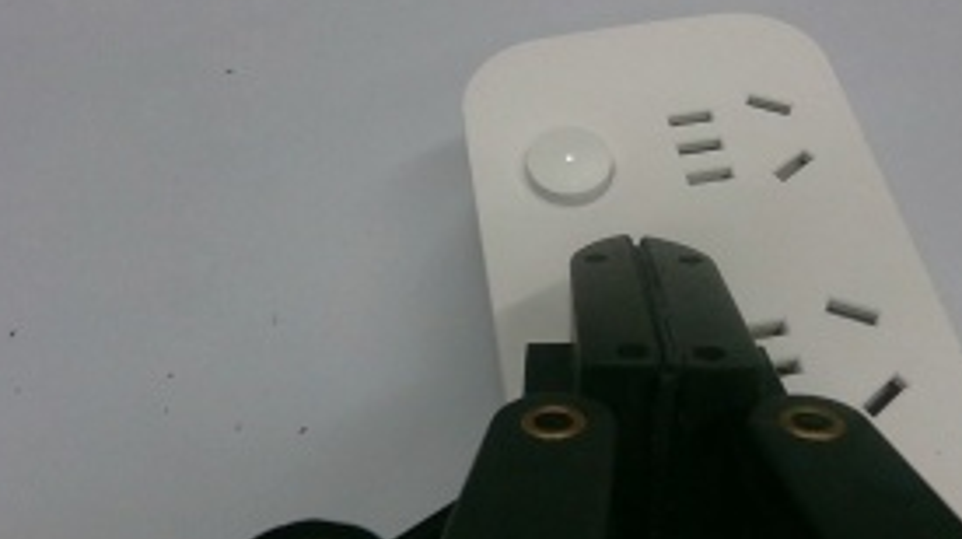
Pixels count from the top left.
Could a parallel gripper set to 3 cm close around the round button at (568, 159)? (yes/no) Yes.
